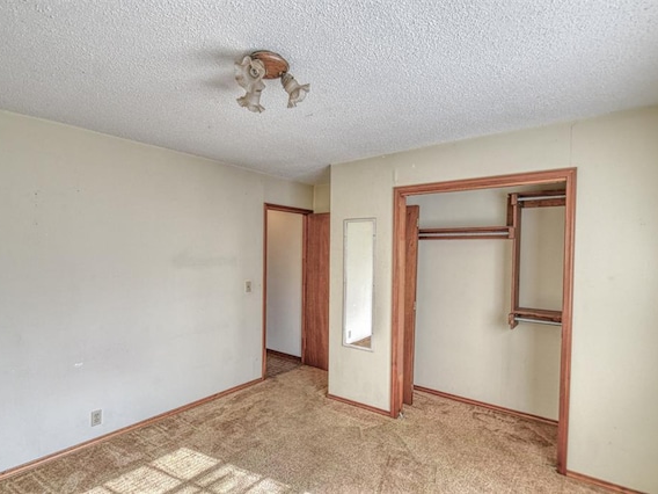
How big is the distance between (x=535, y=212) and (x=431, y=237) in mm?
954

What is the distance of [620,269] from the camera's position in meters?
2.34

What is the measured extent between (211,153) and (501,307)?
10.1ft

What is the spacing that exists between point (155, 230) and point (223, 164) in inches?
39.1

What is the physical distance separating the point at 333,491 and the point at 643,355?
208 cm

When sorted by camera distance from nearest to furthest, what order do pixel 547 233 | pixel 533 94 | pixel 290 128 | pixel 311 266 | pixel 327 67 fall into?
1. pixel 327 67
2. pixel 533 94
3. pixel 290 128
4. pixel 547 233
5. pixel 311 266

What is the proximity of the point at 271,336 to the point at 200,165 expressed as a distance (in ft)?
9.20

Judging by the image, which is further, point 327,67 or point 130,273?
point 130,273

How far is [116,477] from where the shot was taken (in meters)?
2.30

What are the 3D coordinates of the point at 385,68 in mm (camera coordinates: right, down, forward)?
(268, -858, 1751)

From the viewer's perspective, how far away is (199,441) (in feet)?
9.03

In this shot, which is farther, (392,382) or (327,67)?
(392,382)

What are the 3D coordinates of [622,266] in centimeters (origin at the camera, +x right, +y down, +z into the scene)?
(184, 12, 233)

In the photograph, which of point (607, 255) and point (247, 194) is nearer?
point (607, 255)

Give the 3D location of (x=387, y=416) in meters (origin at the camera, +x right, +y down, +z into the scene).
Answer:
(0.52, 1.52, 3.24)

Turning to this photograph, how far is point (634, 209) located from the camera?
2.30 meters

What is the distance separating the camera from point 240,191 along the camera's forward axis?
3.83m

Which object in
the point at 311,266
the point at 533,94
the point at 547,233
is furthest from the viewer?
the point at 311,266

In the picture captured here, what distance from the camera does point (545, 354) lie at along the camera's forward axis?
3.25 m

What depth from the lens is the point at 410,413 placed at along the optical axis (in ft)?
10.9

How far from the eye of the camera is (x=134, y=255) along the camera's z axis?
2.93 meters

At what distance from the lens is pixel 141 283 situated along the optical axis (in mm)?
2979

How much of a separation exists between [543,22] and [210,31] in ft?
4.27
